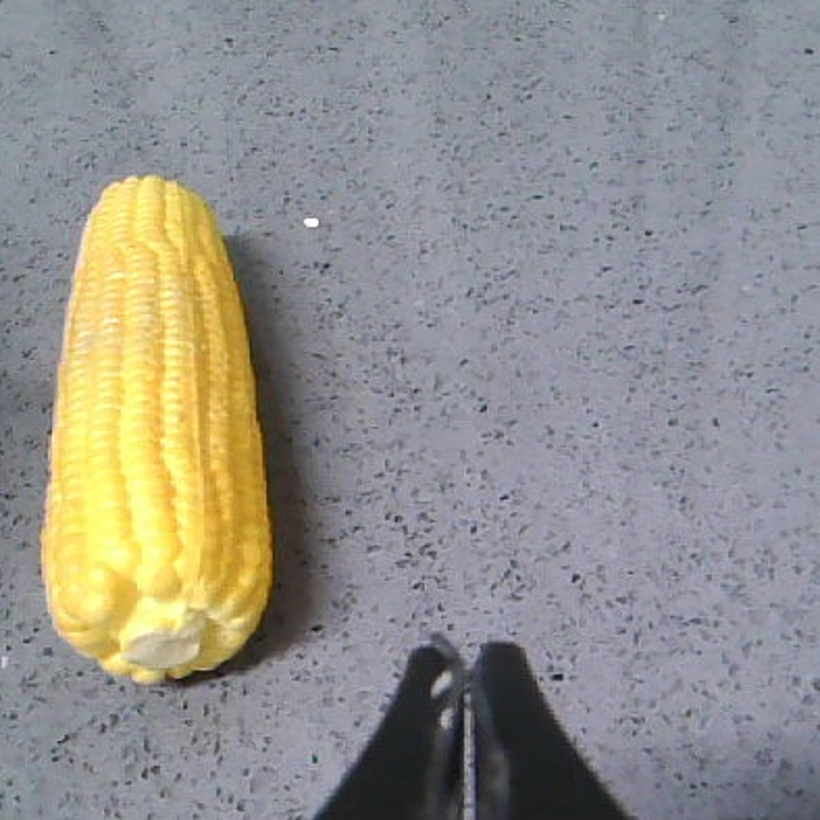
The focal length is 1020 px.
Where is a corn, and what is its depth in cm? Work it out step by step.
Pixel: (155, 535)
Opposite edges: (53, 429), (259, 429)
Apparent size = 259 - 53 = 206 px
Physical size ≈ 4.8 cm
Depth = focal length × physical size / apparent size = 1020 × 4.8 / 206 = 23.8 cm
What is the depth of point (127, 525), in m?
0.219
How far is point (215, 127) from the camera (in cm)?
39.1
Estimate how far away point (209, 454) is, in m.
0.237
